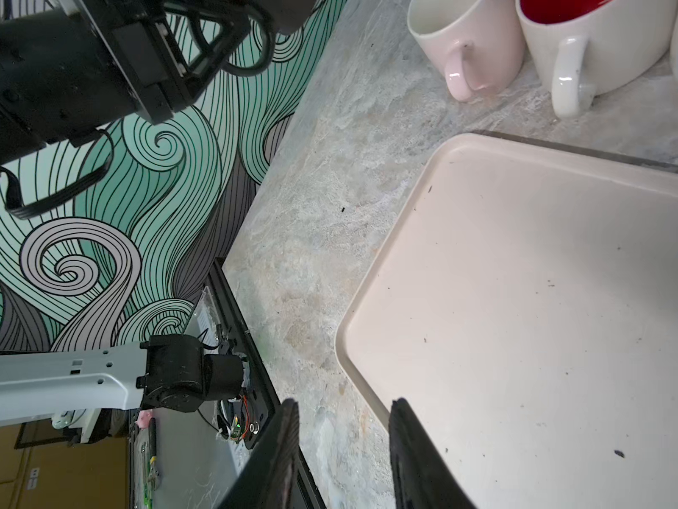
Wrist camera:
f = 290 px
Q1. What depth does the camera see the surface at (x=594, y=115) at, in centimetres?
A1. Estimated at 22.2 centimetres.

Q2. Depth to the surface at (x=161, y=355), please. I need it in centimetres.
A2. The depth is 38.0 centimetres.

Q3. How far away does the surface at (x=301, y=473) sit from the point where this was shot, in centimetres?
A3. The camera is 34.6 centimetres from the surface at (x=301, y=473).

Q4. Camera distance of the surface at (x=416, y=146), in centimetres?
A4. Depth: 34.2 centimetres.

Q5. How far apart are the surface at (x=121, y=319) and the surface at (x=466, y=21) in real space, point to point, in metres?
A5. 0.784 metres or so.

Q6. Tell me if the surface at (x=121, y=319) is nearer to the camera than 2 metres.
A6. yes

